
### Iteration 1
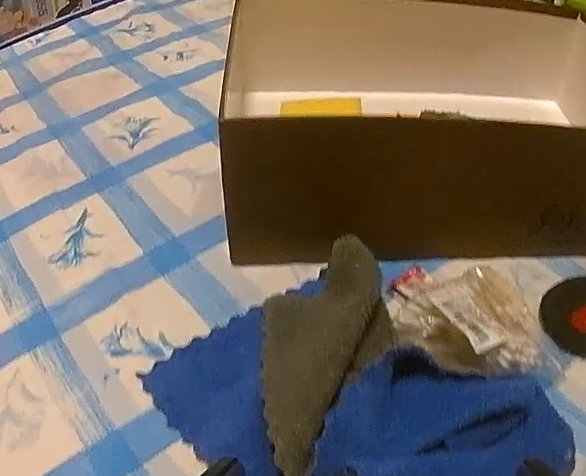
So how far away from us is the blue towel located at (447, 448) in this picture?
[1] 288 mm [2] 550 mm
1

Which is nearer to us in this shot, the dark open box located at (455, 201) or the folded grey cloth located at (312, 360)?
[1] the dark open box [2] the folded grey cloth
2

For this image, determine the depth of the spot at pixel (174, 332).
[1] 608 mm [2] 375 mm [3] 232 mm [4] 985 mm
2


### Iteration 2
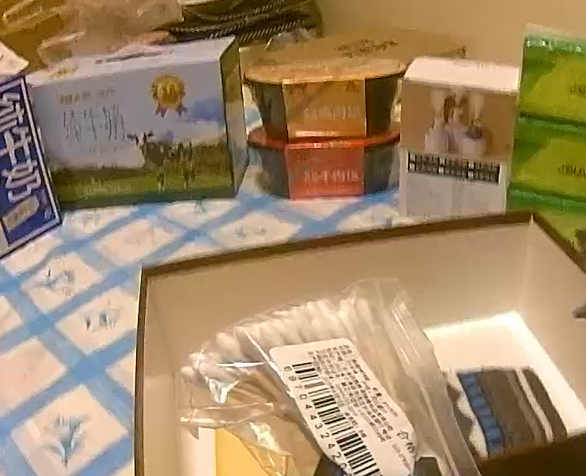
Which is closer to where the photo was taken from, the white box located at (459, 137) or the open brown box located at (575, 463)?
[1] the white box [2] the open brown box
2

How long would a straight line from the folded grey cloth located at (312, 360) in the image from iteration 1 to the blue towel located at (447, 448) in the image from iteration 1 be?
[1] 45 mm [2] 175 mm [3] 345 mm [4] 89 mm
4


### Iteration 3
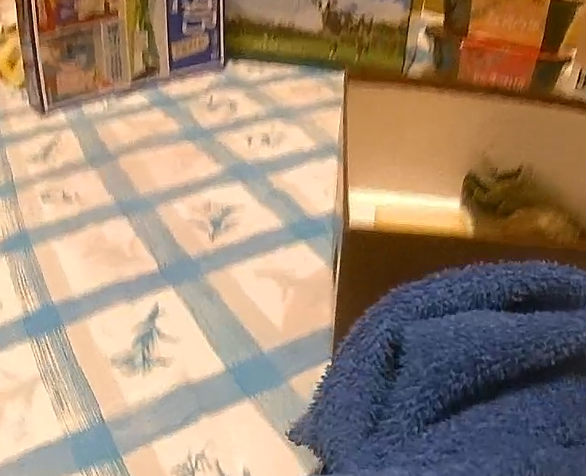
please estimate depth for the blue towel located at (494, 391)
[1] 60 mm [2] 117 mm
2

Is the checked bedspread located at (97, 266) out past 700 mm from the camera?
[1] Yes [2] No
2

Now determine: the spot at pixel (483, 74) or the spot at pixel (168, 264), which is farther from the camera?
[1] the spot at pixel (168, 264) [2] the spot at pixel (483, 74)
2

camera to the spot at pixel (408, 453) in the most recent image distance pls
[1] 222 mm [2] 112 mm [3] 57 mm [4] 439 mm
2


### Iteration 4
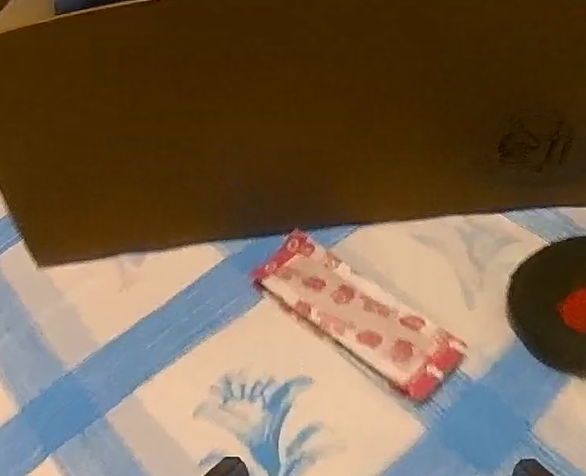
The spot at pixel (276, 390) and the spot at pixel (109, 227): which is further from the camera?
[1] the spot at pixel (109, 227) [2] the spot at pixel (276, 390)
1


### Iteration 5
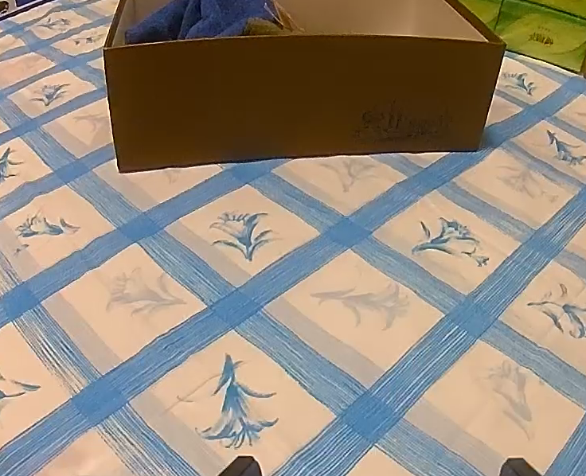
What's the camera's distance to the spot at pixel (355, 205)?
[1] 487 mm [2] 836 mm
1

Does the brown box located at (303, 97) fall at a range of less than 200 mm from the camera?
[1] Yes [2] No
2

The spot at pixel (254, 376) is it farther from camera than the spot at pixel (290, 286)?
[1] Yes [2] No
2

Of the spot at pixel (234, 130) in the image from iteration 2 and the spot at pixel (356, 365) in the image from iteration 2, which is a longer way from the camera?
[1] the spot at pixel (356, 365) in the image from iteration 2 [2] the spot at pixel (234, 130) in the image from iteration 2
2

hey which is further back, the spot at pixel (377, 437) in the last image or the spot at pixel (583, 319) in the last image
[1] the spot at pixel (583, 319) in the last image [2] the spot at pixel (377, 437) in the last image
1

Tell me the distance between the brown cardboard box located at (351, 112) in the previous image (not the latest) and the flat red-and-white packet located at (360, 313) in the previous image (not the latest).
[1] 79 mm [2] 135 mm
1

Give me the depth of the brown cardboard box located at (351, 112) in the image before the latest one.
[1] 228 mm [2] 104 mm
1

